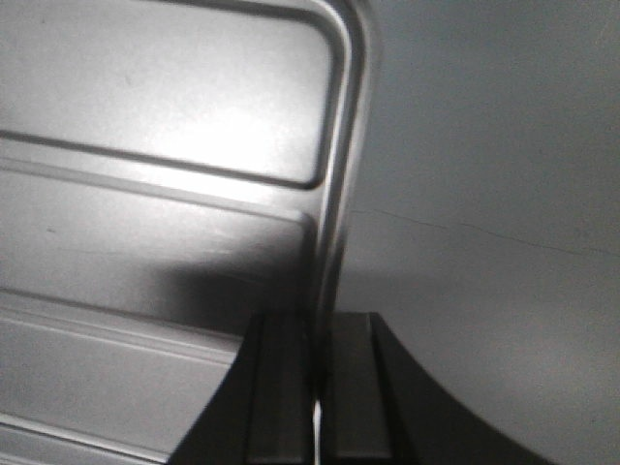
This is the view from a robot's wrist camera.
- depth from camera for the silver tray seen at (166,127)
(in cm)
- Roughly 11.4 cm
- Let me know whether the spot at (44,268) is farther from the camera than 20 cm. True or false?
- False
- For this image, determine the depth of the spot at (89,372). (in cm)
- Roughly 13.7 cm
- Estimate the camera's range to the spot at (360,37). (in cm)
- Roughly 10.2 cm
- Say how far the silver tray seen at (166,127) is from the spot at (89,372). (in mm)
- Roughly 74 mm
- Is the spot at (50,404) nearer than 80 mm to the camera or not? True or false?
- False
